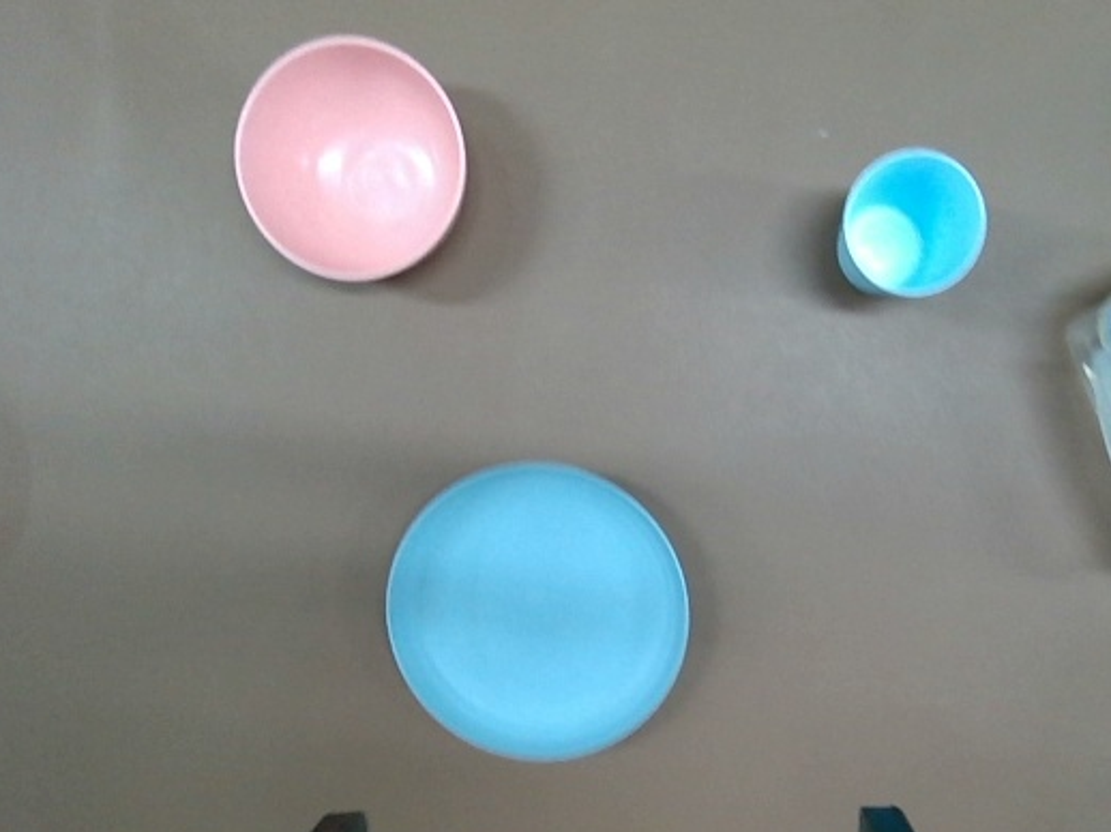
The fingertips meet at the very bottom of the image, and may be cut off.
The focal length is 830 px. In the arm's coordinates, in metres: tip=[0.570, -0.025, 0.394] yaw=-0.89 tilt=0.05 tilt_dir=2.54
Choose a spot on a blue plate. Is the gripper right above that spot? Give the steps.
Blue plate: at (535, 595)
Where the gripper would land: (677, 530)
Error right in the image ~ -0.096 m
Error up in the image ~ -0.043 m
Image right, in the arm's axes = (cos(yaw), sin(yaw)) = (cos(-0.89), sin(-0.89)) = (0.629, -0.777)
Image up, in the arm's axes = (-sin(yaw), cos(yaw)) = (0.777, 0.629)
Move = error right * image right + error up * image up = -0.096 * (0.629, -0.777) + (-0.043) * (0.777, 0.629) = (-0.094, 0.048) m
New position = tip + move = (0.570, -0.025) + (-0.094, 0.048) = (0.476, 0.023) m
Length of the move = sqrt((-0.094)**2 + 0.048**2) = 0.106 m
Lined up (within 0.02 m)? 0.106 >= 0.02, so no
